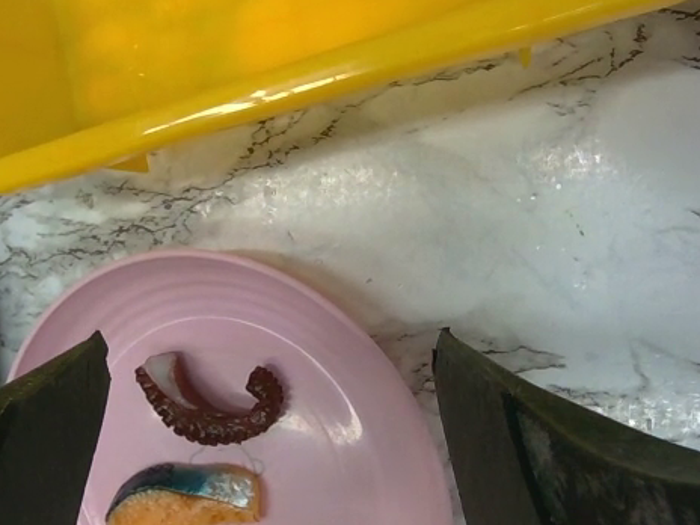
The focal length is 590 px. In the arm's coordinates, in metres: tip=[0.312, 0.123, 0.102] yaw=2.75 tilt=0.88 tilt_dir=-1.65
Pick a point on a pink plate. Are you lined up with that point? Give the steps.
Pink plate: at (320, 513)
Going straight down, the gripper lands at: (339, 322)
Gap right in the image ≈ -0.015 m
Gap up in the image ≈ -0.082 m
Image right, in the arm's axes = (cos(yaw), sin(yaw)) = (cos(2.75), sin(2.75)) = (-0.924, 0.382)
Image up, in the arm's axes = (-sin(yaw), cos(yaw)) = (-0.382, -0.924)
Move = gap right · image right + gap up · image up = -0.015 · (-0.924, 0.382) + (-0.082) · (-0.382, -0.924) = (0.045, 0.070) m
New position = tip + move = (0.312, 0.123) + (0.045, 0.070) = (0.357, 0.193) m
Distance to move = √(0.045² + 0.070²) = 0.083 m
Lined up (within 0.02 m)? 0.083 ≥ 0.02, so no
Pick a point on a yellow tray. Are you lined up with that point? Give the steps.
Yellow tray: at (260, 0)
Going straight down, the gripper lands at: (339, 322)
Gap right in the image ≈ -0.036 m
Gap up in the image ≈ 0.124 m
Image right, in the arm's axes = (cos(yaw), sin(yaw)) = (cos(2.75), sin(2.75)) = (-0.924, 0.382)
Image up, in the arm's axes = (-sin(yaw), cos(yaw)) = (-0.382, -0.924)
Move = gap right · image right + gap up · image up = -0.036 · (-0.924, 0.382) + 0.124 · (-0.382, -0.924) = (-0.014, -0.128) m
New position = tip + move = (0.312, 0.123) + (-0.014, -0.128) = (0.298, -0.005) m
Distance to move = √((-0.014)² + (-0.128)²) = 0.129 m
Lined up (within 0.02 m)? 0.129 ≥ 0.02, so no
